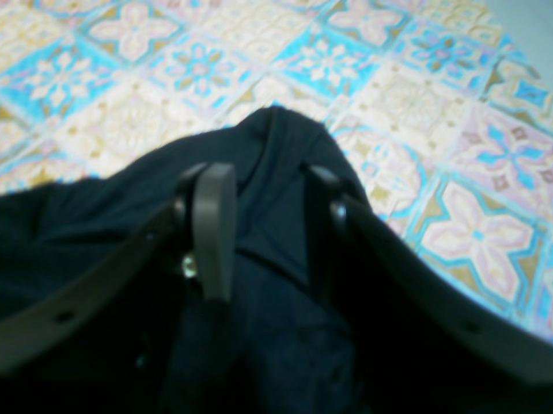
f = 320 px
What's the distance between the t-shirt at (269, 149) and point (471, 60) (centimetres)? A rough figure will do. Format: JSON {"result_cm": 26}
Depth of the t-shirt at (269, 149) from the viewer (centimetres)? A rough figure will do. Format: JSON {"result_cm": 23}
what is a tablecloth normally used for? it's used to cover and protect a table.
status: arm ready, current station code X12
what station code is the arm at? X12
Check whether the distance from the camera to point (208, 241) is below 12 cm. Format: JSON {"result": true}
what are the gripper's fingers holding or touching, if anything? they look to be at some dark cloth, but it's hard to tell if they're gripping it.
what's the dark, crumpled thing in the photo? a piece of dark fabric
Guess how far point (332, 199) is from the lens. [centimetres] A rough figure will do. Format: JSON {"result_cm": 9}
